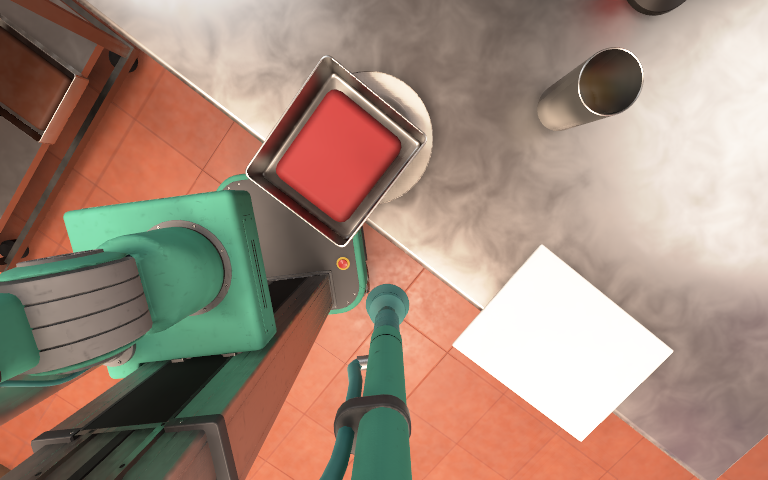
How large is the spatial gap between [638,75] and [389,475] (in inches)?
17.46

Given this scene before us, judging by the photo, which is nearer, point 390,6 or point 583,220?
point 390,6

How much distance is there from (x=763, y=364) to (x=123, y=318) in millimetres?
918

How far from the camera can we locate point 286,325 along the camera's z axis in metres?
0.657

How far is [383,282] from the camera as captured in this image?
4.433 feet

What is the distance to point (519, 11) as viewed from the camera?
406mm

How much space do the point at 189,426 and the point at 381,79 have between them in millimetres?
515

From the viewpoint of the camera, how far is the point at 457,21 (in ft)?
1.343

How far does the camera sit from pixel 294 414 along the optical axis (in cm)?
146.6

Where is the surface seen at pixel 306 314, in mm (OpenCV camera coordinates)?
(-201, 193, 778)

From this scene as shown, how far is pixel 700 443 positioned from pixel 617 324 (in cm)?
27.1

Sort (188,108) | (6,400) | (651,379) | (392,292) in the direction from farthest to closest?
(188,108)
(651,379)
(6,400)
(392,292)

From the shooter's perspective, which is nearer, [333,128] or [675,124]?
[333,128]

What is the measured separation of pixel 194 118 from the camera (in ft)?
4.119

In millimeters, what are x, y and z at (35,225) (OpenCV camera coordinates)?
(-1479, -62, 1273)

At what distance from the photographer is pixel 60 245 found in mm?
1355

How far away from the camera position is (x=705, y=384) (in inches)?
19.14

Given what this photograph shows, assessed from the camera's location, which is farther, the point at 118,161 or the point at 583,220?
the point at 118,161

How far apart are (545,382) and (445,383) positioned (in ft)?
3.418

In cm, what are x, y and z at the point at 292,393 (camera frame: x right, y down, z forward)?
(-44.2, 74.1, 144.9)

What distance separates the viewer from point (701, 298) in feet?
1.521

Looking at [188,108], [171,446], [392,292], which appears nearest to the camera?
[392,292]

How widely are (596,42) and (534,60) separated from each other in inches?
3.35
